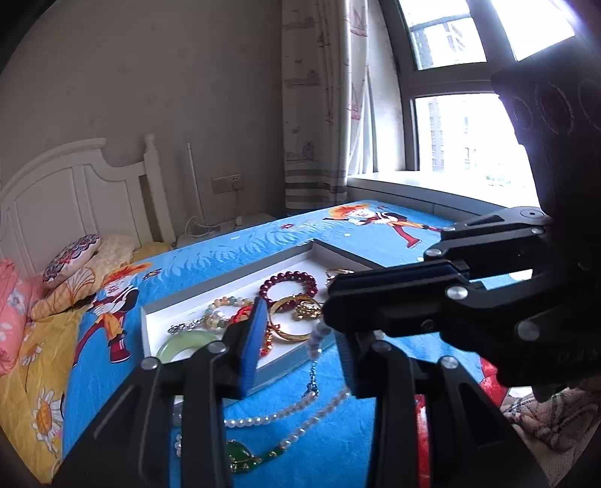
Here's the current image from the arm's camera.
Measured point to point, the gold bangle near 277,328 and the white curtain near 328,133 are 88.0 cm apart.
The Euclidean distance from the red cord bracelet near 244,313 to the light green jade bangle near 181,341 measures 7.9 cm.
